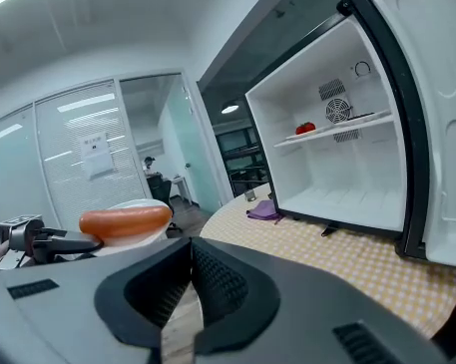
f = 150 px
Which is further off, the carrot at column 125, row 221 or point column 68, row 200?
The more distant is point column 68, row 200.
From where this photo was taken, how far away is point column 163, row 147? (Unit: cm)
Somewhere near 344.5 centimeters.
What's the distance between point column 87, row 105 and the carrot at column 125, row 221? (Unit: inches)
About 71.7 inches apart.
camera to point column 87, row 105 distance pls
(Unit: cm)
Roughly 105.6 centimeters from the viewpoint.
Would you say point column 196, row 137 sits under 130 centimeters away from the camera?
no
